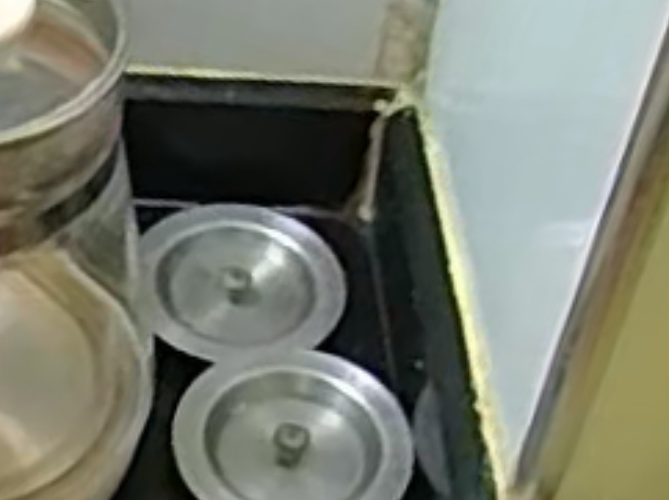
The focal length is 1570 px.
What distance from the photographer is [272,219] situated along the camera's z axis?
64.2cm

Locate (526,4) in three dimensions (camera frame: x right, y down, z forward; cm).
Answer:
(7.5, -9.7, 61.8)

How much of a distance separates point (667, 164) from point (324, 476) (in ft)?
0.709

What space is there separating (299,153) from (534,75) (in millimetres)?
101

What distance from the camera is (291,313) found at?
2.041 ft

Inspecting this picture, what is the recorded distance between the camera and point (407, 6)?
2.026ft

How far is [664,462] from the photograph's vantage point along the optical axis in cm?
60.6

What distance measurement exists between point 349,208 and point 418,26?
0.091 metres

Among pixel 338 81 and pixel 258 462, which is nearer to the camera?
pixel 258 462

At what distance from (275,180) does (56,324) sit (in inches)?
5.34

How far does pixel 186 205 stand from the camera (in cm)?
65.1

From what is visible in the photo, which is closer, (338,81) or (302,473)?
(302,473)

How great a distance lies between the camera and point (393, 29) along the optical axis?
62.7 cm

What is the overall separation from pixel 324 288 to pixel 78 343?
0.108m

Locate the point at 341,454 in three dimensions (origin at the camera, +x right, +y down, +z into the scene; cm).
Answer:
(0.2, 7.4, 57.4)

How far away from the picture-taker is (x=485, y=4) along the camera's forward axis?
2.022 ft

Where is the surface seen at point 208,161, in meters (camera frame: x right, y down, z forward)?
(-0.053, -0.037, 0.655)

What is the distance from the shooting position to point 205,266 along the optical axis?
623 mm

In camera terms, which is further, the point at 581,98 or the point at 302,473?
the point at 581,98

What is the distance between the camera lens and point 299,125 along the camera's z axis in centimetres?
64.2
